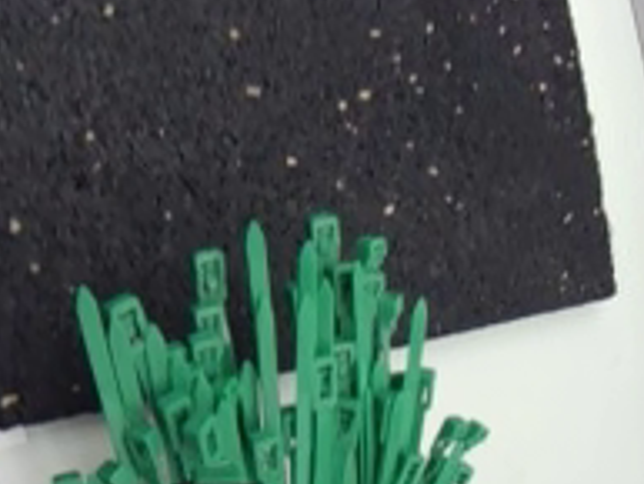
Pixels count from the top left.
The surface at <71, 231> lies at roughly 25.5cm from the camera.
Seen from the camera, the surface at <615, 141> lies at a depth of 41.9cm.
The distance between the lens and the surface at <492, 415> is 35.9cm.
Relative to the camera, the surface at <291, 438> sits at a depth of 20.1cm.
